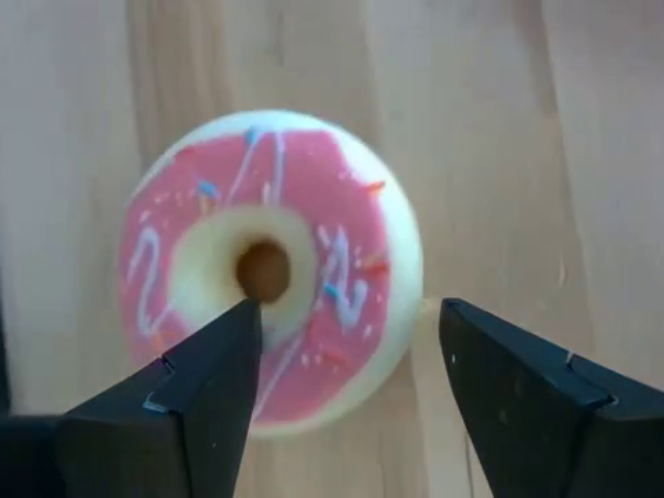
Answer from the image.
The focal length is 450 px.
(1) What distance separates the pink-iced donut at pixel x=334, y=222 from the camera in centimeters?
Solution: Depth: 10 centimeters.
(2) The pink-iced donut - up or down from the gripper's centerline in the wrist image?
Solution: Up, as the camera sees it.
